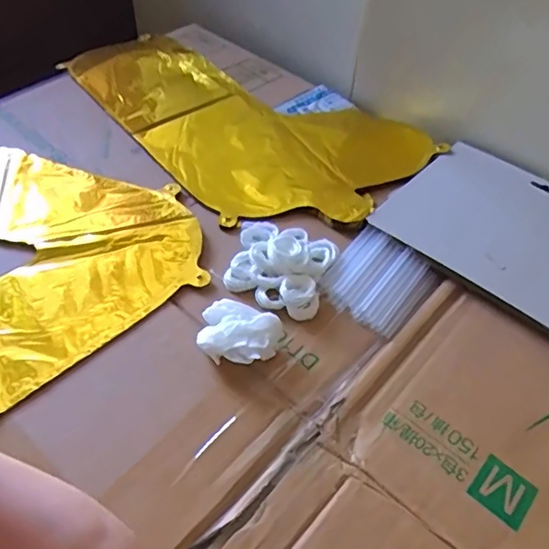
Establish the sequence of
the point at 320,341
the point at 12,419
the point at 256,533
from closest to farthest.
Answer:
the point at 256,533, the point at 12,419, the point at 320,341

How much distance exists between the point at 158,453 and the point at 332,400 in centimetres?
11.8

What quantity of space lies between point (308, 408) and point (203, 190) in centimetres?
22.9

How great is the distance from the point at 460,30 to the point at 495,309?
34.8 cm

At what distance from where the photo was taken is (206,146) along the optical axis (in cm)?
53.0

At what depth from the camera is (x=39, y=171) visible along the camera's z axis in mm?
492

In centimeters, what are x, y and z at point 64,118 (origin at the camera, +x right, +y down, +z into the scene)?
(-21.6, -16.0, 55.1)

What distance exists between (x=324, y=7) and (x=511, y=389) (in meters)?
1.260

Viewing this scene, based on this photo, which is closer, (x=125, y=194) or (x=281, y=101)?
(x=125, y=194)

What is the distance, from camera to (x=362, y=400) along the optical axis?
0.363m

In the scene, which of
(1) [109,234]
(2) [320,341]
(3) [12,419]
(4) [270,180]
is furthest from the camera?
(4) [270,180]

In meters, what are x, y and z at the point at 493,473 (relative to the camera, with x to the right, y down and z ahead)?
(0.137, 0.125, 0.335)

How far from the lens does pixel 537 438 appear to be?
353 mm

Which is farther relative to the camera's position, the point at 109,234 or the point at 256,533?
the point at 109,234

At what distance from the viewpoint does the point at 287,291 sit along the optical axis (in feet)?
1.312

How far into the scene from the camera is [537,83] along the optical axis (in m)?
0.634

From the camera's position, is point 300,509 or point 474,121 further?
point 474,121

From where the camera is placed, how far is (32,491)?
0.216 metres

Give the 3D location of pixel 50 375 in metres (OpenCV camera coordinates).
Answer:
(-0.151, 0.068, 0.361)

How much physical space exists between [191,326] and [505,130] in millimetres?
492

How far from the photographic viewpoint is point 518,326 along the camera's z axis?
0.411 m

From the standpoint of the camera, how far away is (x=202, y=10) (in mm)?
1235

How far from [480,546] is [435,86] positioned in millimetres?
506
